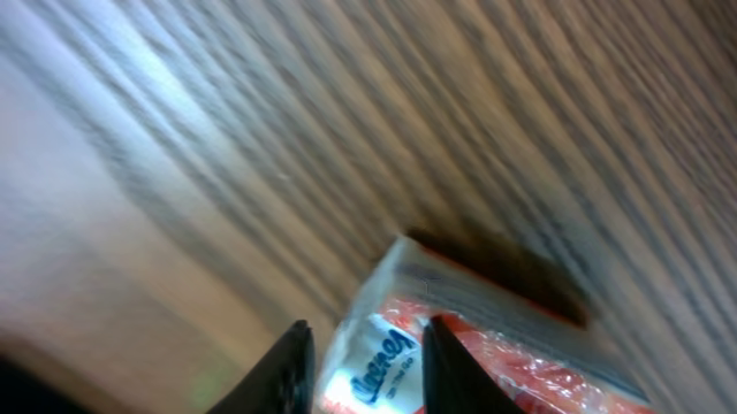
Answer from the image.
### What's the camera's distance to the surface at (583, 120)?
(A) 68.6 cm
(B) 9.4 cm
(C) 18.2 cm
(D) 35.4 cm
B

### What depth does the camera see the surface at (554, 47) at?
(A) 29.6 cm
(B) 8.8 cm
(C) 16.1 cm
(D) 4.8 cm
B

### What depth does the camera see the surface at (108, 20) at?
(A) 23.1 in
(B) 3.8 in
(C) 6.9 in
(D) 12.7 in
B

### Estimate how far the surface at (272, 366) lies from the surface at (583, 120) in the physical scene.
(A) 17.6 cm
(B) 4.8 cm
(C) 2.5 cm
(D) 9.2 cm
D

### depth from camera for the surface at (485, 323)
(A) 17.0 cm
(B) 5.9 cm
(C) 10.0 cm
C

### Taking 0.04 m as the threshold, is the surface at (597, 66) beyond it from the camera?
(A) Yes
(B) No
A

